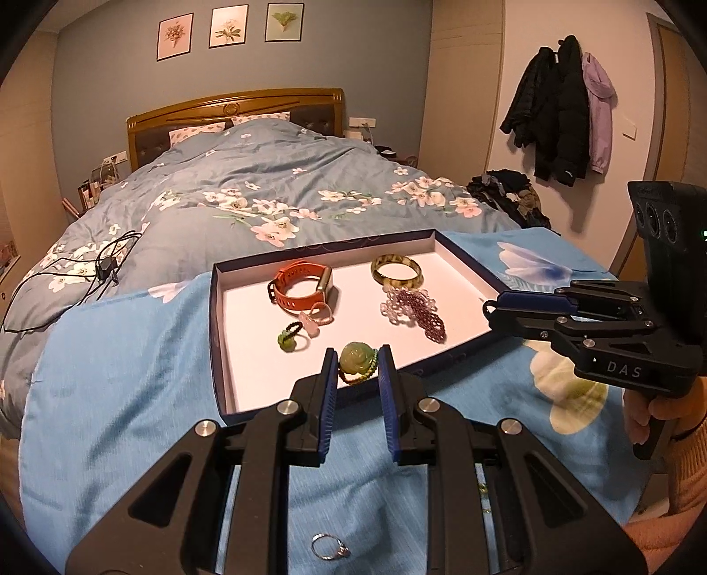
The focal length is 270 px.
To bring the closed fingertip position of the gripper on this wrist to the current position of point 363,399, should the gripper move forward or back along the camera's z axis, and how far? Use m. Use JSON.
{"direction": "forward", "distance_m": 0.060}

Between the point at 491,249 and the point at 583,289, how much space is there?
0.268 metres

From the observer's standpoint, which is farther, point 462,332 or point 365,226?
point 365,226

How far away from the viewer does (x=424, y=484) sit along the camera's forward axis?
0.140m

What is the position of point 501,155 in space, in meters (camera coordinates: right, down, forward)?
(1.070, -0.949, 1.635)

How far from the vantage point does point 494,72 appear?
4.446 ft

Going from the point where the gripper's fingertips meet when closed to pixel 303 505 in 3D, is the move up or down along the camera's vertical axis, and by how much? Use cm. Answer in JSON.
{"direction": "down", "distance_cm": 10.2}

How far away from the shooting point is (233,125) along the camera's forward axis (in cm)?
161.8

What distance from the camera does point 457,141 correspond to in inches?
78.13

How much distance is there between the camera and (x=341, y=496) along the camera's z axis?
13.3 cm

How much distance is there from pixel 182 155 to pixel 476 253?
1776mm

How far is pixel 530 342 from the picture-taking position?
0.248 m

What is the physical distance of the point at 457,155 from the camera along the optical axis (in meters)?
2.038

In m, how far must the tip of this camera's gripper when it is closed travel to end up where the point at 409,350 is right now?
0.119

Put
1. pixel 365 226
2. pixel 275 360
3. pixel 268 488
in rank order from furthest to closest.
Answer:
pixel 365 226
pixel 275 360
pixel 268 488

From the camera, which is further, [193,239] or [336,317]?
[193,239]

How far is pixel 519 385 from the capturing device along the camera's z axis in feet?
0.669

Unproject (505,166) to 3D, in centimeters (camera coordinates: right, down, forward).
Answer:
(108.7, -85.8, 163.4)

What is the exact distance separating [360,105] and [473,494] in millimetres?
2563

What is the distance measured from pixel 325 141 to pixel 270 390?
5.174ft

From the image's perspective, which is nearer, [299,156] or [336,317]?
[336,317]

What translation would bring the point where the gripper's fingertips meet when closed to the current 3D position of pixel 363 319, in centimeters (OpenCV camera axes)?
(0.7, -0.1, 13.5)

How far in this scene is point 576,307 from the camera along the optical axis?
0.141m

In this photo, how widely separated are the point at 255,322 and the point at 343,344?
0.288 ft

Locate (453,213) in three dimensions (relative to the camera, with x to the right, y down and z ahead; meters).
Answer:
(0.298, -0.219, 0.779)

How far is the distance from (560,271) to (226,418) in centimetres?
49.3

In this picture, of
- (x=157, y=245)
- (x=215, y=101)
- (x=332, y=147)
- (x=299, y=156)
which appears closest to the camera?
(x=157, y=245)
